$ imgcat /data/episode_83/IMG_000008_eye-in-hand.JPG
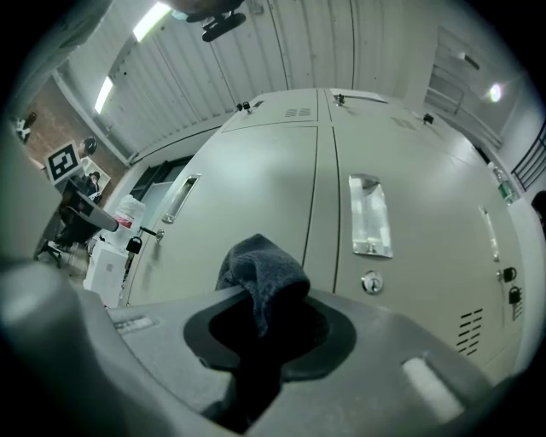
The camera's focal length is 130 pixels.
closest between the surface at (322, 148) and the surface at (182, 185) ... the surface at (322, 148)
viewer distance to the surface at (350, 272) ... 103 millimetres
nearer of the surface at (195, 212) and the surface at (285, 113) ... the surface at (195, 212)
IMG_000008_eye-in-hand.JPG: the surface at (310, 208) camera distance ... 143 millimetres
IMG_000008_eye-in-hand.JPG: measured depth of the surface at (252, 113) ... 353 millimetres
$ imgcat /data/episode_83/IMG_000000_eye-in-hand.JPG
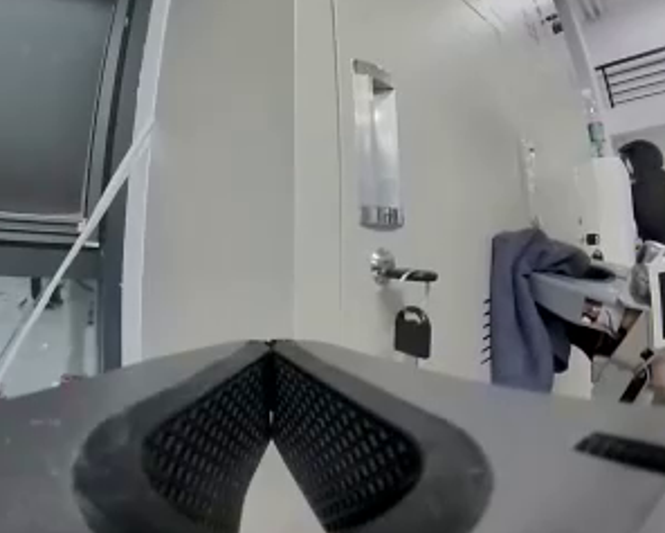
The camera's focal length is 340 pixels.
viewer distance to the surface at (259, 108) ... 195 millimetres
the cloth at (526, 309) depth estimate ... 313 millimetres
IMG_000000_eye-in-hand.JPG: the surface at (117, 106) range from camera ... 645 millimetres
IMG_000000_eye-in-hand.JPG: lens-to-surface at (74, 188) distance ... 690 millimetres
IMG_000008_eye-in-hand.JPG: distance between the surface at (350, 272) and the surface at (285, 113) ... 389 millimetres
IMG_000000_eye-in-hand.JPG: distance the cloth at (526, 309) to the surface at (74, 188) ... 930 millimetres
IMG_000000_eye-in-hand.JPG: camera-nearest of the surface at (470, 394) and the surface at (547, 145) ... the surface at (470, 394)
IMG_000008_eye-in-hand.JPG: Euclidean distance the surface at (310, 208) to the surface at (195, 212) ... 167 millimetres
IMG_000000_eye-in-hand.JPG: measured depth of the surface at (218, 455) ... 85 millimetres
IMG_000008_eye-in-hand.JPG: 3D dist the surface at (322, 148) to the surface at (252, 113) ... 325 millimetres
